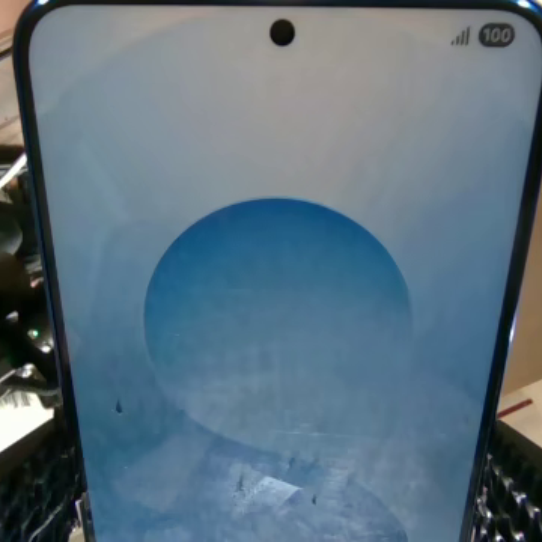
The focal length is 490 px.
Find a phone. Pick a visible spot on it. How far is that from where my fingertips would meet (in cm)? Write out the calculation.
Where the fingertips would meet: at (274, 444), depth ≈ 9.5 cm
Phone: at (286, 149), depth ≈ 7.2 cm
Ahead = object depth − fingertip depth = 7.2 − 9.5 = -2.3 cm
Right of the fingertips ≈ 0.2 cm
Down from the fingertips ≈ -5.2 cm
Total distance = √(ahead² + right² + down²) = √((-2.3)² + 0.2² + (-5.2)²) = 5.7 cm
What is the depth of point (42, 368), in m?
0.386
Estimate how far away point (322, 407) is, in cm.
8.5
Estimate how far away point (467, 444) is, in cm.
8.7
